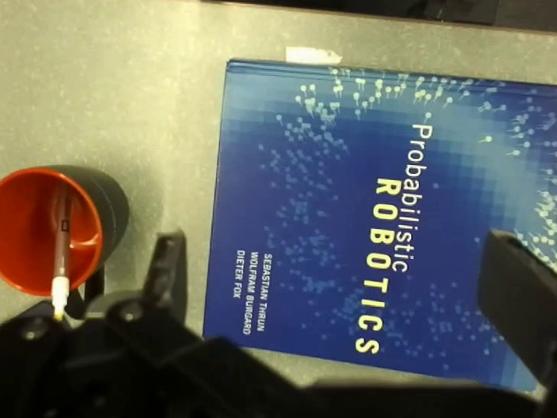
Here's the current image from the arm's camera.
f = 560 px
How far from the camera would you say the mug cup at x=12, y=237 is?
15.5 in

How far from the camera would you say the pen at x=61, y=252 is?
14.8 in

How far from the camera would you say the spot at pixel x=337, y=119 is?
15.2 in

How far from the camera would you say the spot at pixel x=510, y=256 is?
5.9 in

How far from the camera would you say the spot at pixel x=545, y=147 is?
14.9 in

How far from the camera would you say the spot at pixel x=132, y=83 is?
16.8 in

